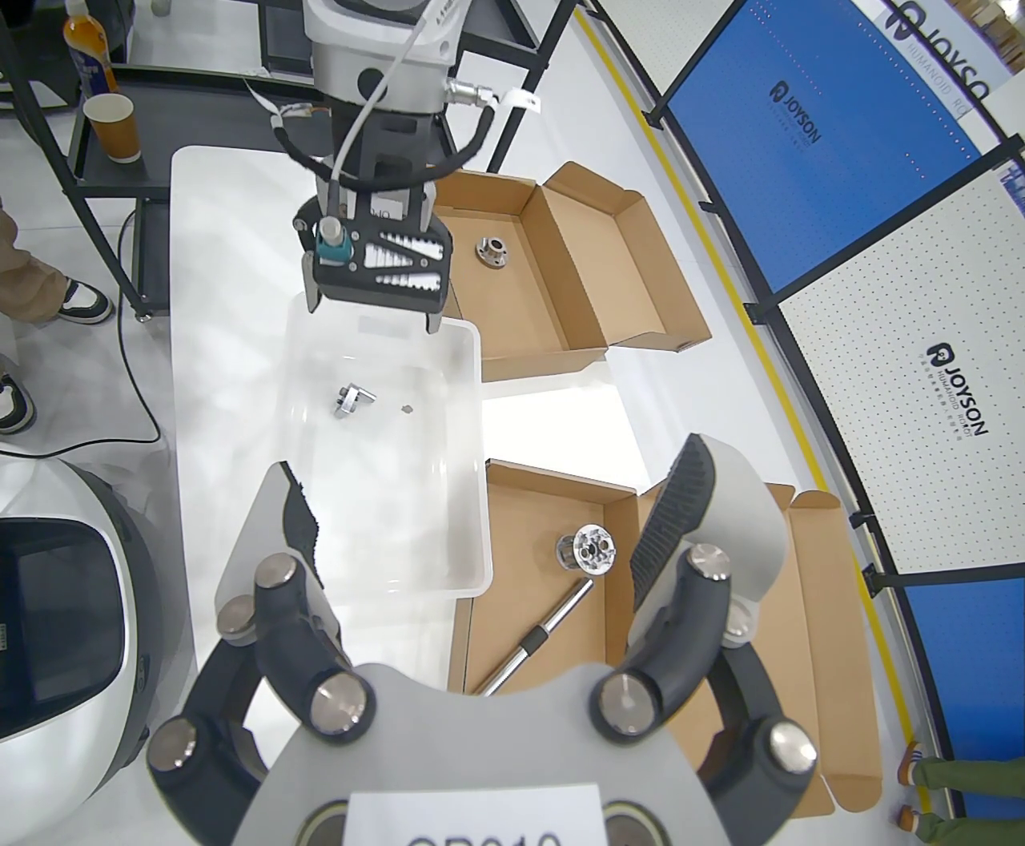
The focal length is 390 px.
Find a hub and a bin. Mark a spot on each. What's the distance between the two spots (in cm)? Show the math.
Hub: at (588, 553), depth ≈ 44.6 cm
Bin: at (472, 376), depth ≈ 43.3 cm
Gap in the image plane ≈ 24.1 cm
Depth gap = 44.6 - 43.3 = 1.3 cm
Straight-line distance = √(gap in the image plane² + depth gap²) = √(24.1² + 1.3²) = 24.1 cm
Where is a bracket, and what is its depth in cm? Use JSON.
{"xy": [354, 399], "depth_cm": 44.8}
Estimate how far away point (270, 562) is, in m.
0.081
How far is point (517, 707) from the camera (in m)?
0.057
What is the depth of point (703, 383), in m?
1.608
